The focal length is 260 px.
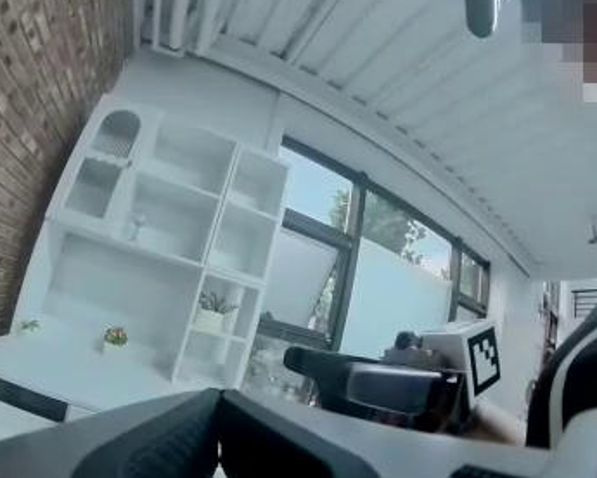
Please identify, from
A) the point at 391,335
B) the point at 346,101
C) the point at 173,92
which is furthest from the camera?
the point at 391,335

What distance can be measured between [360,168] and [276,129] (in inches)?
41.47

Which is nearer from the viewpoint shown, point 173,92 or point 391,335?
point 173,92

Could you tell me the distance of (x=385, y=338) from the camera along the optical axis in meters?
2.401

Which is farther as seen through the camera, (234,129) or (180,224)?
(234,129)

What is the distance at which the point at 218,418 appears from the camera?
9.1 cm

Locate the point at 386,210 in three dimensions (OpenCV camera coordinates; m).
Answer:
(0.890, -0.289, 2.733)

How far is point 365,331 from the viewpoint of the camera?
7.484 feet

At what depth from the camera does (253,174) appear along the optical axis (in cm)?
142.4

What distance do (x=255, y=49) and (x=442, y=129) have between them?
5.523 feet

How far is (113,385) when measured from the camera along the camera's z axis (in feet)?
2.051

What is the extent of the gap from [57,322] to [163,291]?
55.4 centimetres

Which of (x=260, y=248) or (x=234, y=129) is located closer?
(x=260, y=248)

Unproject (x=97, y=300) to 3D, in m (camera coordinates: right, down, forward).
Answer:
(-0.943, 0.289, 0.977)

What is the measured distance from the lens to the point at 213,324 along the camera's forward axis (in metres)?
1.054

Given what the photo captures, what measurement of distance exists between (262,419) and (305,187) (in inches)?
87.74

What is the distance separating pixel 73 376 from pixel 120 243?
570 mm

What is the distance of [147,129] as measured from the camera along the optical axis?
998 millimetres

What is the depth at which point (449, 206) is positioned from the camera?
2.914 meters

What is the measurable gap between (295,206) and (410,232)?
144.7cm

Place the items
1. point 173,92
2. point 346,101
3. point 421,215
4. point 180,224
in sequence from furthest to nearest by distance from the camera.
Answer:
point 421,215 > point 346,101 > point 173,92 > point 180,224

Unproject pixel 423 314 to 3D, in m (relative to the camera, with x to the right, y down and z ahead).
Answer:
(1.355, 0.763, 2.772)

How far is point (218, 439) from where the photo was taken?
9.0 cm
